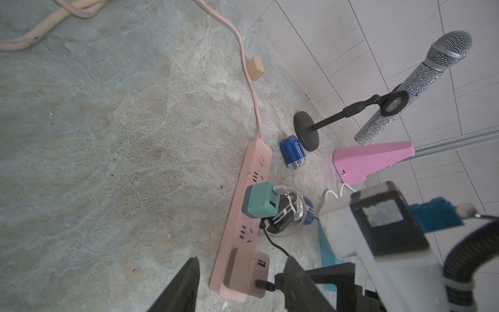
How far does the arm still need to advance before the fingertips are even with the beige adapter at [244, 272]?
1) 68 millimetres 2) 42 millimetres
1)
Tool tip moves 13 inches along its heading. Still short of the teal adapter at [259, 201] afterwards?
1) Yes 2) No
2)
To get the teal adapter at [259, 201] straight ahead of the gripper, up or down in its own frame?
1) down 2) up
1)
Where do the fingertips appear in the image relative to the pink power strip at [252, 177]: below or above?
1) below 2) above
1)
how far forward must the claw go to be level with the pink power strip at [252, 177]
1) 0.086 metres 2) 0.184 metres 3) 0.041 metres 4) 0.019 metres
2)
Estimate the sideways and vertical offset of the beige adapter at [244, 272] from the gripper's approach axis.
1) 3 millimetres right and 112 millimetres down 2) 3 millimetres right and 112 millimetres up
1)
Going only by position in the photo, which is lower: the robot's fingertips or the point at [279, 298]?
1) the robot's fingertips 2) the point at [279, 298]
2)
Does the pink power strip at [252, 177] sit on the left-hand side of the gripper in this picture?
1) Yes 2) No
2)
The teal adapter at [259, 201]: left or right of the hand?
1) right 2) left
1)
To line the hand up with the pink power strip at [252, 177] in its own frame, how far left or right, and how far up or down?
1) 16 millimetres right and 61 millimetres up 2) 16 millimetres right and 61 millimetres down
2)
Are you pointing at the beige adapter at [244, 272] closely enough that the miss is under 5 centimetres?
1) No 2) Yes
1)
